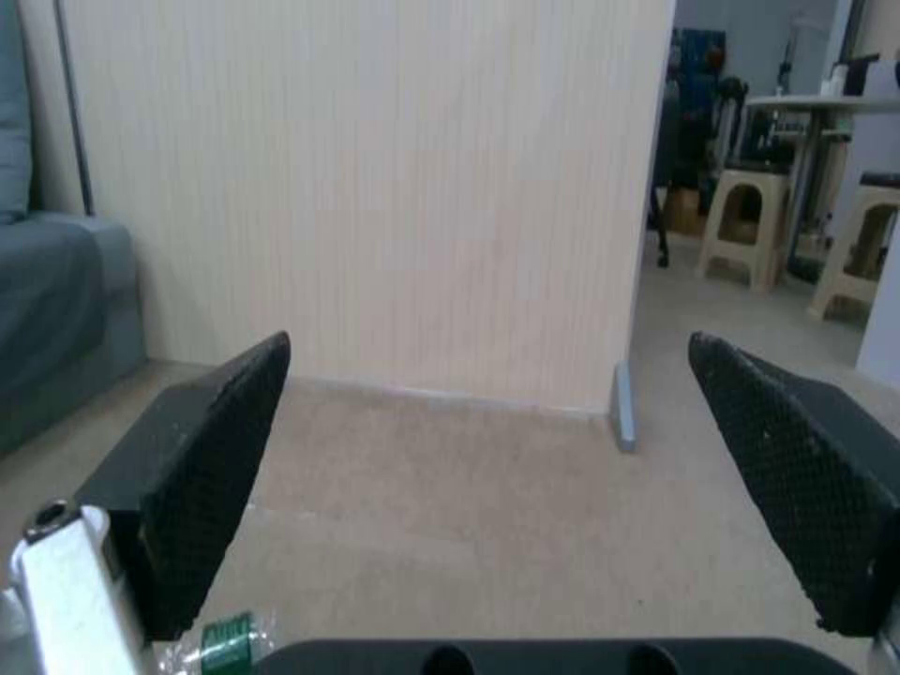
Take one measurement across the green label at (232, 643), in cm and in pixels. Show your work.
True span ≈ 5.6 cm
Edge pixels: (202, 643), (250, 643)
Span in pixels = 250 - 202 = 48 px
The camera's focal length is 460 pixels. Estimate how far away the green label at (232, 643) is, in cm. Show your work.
Depth = focal length * true span / span in pixels = 460 * 5.6 / 48 = 53.7 cm
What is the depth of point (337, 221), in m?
1.115
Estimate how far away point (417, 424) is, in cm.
110.0
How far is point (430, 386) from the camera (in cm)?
122.0
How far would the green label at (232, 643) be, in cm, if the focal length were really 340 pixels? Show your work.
Depth = focal length * true span / span in pixels = 340 * 5.6 / 48 = 39.7 cm
